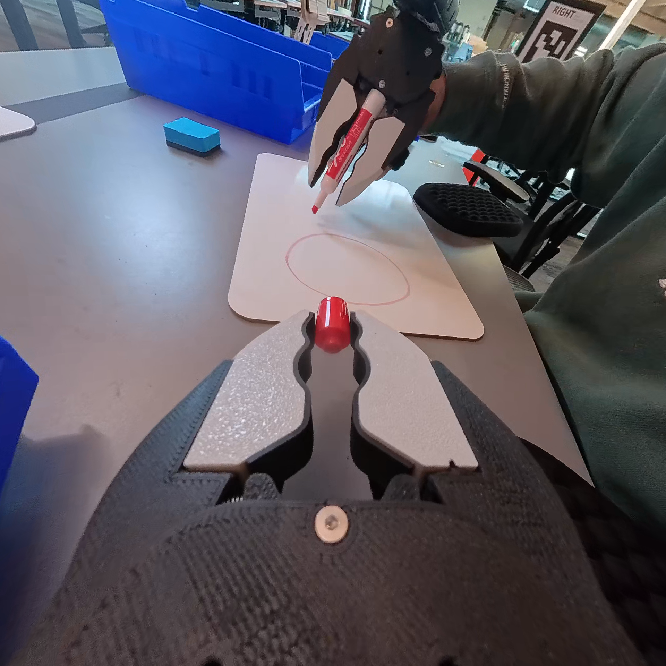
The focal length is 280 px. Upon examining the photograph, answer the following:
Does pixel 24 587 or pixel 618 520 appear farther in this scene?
pixel 618 520

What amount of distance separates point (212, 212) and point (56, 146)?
17.9 cm

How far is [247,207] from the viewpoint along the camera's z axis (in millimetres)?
300

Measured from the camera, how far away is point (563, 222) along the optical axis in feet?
3.03

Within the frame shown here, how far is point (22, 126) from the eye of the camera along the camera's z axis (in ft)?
0.94

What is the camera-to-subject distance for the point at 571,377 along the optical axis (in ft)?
0.77

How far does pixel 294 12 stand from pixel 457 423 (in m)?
6.02

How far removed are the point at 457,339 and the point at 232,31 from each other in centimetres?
67.9

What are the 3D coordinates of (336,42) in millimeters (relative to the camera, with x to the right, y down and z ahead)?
(15, -1284, 1235)

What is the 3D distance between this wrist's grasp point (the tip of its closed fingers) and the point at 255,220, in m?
0.20

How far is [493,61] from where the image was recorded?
11.62 inches

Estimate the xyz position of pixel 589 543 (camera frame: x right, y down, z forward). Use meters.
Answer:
(0.133, 0.109, 0.145)

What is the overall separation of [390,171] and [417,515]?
21.66 inches

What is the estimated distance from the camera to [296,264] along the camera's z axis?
258mm

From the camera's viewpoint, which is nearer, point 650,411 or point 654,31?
point 650,411

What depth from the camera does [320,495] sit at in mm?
145

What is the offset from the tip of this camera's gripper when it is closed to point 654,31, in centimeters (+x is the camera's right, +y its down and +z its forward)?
(510.2, -477.9, 429.1)

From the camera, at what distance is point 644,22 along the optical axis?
4.45 m

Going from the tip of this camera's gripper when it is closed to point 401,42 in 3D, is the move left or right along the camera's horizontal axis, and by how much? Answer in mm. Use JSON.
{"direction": "right", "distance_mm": 59}

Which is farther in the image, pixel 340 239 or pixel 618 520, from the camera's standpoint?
pixel 340 239

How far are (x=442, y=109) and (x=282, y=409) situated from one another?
0.38 m

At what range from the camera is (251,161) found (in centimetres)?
37.7

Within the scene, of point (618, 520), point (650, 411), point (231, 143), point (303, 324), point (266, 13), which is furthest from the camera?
point (266, 13)

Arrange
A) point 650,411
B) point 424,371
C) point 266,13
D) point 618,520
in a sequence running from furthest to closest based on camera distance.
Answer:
point 266,13
point 650,411
point 618,520
point 424,371

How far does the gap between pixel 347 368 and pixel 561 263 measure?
279.4 cm

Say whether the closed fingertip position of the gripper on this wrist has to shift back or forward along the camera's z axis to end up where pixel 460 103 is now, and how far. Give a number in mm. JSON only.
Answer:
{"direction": "forward", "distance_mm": 162}

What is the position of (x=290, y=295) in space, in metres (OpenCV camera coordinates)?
(-0.035, -0.031, 0.230)
